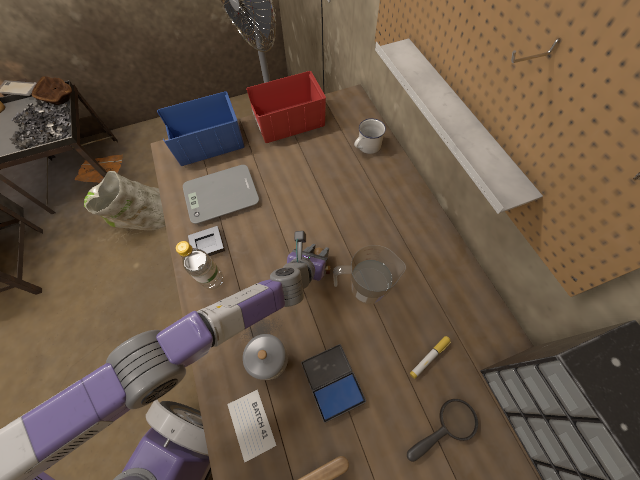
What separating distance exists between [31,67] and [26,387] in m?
1.74

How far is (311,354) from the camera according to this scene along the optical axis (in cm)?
81.2

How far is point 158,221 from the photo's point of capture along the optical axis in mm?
1884

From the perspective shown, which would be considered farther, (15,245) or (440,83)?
(15,245)

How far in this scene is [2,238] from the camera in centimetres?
192.6

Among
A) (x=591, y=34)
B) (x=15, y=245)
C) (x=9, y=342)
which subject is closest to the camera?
(x=591, y=34)

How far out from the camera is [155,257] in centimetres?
184.8

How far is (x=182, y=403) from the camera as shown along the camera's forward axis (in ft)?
4.93

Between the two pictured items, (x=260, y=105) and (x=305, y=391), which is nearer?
(x=305, y=391)

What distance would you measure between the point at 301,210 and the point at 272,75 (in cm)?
184.0

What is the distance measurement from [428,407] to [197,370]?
56.9 cm

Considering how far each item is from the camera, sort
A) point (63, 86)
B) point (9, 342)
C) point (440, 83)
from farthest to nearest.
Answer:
point (63, 86) > point (9, 342) > point (440, 83)

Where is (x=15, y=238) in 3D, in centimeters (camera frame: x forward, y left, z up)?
(192.4, 183.6, 0.9)

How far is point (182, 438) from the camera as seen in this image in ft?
3.73

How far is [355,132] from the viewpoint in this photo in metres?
1.15

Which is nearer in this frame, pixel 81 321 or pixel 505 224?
pixel 505 224

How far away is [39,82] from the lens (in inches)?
67.32

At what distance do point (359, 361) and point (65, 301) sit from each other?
1.76m

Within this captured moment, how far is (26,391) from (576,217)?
7.369 ft

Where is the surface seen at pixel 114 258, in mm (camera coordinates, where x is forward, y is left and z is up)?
(1851, 1191, -107)

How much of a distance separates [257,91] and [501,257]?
0.93 meters

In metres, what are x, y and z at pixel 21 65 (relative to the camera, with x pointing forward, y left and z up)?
(1.802, 1.685, 0.985)

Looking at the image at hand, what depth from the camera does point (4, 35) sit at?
1.67 meters
